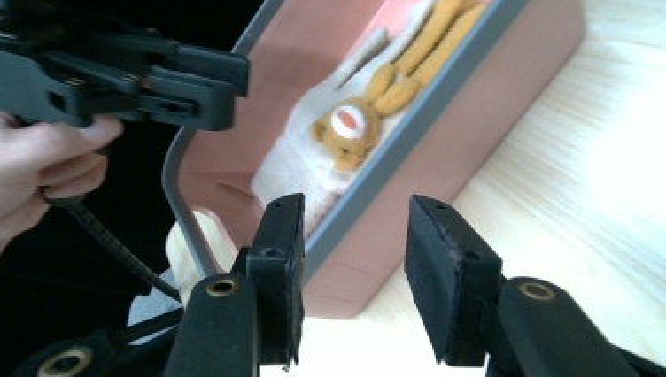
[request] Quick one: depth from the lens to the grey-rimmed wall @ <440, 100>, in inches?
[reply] about 6.7 inches
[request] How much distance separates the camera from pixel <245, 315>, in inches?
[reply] about 2.5 inches
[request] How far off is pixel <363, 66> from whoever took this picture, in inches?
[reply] about 11.2 inches
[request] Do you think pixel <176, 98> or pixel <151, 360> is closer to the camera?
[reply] pixel <151, 360>
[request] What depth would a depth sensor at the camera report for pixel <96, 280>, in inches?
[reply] about 48.7 inches
